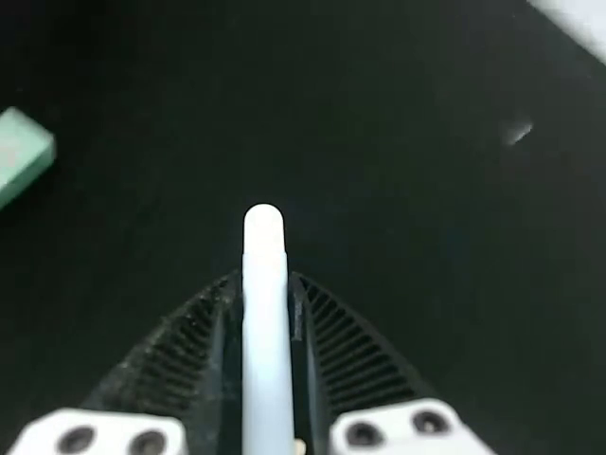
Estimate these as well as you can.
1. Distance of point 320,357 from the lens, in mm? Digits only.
95
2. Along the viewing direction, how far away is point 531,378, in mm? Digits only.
217
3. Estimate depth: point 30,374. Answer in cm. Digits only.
13.3
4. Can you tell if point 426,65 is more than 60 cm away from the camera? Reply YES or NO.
NO
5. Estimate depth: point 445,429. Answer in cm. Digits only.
7.4
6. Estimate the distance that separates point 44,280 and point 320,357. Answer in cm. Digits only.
10.1
